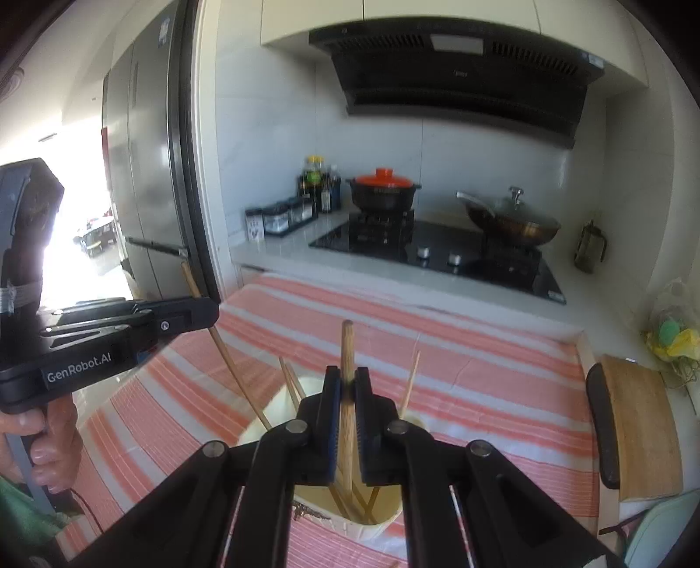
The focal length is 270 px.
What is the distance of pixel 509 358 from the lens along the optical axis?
458 mm

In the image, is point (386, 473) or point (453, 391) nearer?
point (386, 473)

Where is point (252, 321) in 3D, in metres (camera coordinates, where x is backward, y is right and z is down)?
(-0.563, -0.203, 0.044)

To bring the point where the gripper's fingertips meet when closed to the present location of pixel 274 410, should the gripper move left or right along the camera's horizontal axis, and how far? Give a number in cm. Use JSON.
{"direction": "left", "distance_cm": 7.5}

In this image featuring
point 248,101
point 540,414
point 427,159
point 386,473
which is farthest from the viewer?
point 427,159

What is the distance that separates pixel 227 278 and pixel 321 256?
1.116 ft

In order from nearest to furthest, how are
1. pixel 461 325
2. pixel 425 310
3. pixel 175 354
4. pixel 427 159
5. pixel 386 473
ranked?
1. pixel 386 473
2. pixel 175 354
3. pixel 461 325
4. pixel 425 310
5. pixel 427 159

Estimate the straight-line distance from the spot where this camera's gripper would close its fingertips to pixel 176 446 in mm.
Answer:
361

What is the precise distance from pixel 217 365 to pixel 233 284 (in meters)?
0.459

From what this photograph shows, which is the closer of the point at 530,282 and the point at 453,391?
the point at 453,391

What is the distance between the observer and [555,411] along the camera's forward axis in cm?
33.5

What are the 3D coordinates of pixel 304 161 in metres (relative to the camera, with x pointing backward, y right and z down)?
(-1.036, -0.175, -0.602)

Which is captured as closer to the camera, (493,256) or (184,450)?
(184,450)

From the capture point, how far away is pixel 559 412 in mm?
332

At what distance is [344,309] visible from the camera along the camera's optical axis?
600 millimetres

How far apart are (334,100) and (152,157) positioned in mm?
781

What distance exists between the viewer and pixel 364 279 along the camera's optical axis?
638 millimetres

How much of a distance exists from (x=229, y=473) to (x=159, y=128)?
3.354 feet

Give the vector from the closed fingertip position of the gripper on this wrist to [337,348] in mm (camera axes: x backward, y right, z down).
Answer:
(-371, -15, 50)

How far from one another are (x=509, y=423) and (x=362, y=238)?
65.6cm

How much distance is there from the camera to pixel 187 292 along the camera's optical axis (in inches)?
37.85

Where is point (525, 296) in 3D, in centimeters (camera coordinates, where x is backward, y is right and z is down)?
(-55.0, 43.9, -1.2)

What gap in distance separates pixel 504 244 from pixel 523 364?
14.85 inches

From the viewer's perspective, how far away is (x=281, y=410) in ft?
0.850

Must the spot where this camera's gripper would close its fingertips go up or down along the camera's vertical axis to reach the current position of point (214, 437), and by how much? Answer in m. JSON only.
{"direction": "down", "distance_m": 0.166}

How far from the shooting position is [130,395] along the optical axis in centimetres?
36.6

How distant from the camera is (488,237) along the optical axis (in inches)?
27.72
